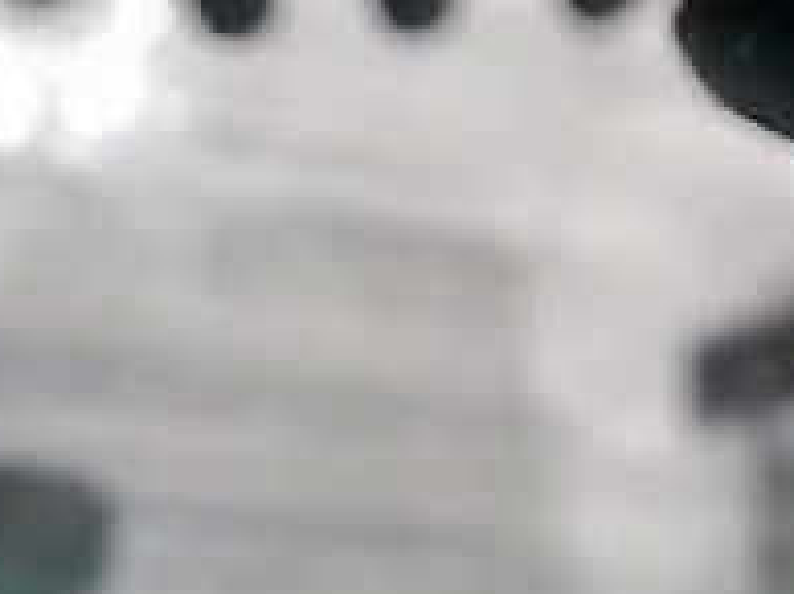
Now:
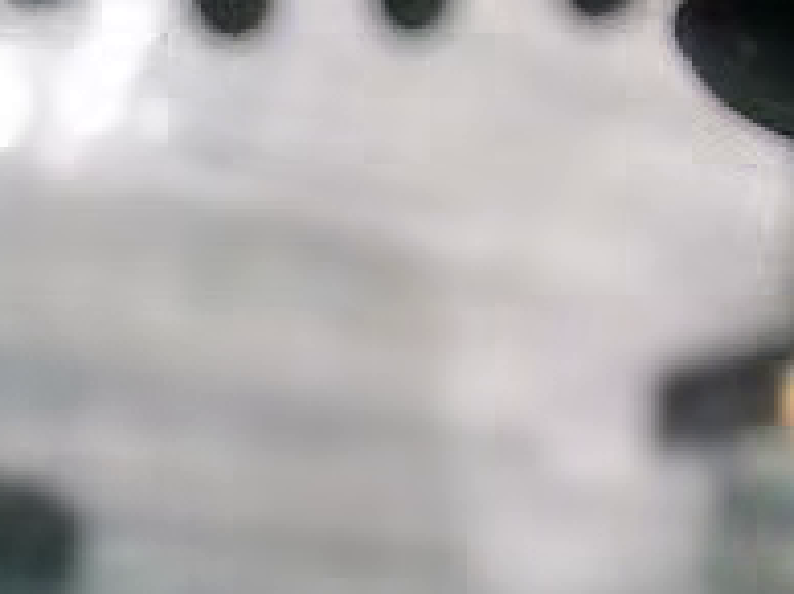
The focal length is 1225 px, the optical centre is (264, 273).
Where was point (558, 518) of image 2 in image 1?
[594, 492]
